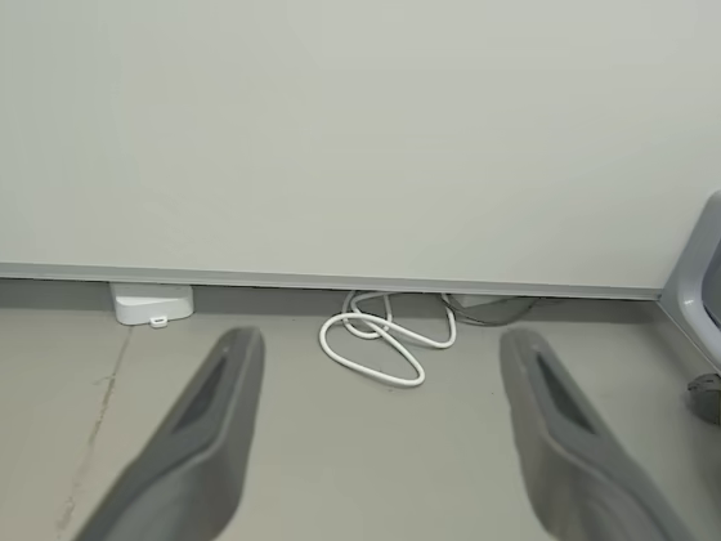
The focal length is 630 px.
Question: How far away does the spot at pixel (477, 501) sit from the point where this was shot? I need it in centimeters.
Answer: Estimated at 62.9 centimeters.

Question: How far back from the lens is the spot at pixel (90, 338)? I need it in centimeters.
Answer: Around 76.4 centimeters.

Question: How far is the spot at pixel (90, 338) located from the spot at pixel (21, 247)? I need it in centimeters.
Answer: Roughly 12.7 centimeters.

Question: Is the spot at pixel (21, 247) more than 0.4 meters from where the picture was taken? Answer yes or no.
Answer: yes

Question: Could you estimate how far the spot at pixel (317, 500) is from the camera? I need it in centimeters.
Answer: The depth is 61.2 centimeters.

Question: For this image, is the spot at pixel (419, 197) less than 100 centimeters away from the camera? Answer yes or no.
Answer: yes

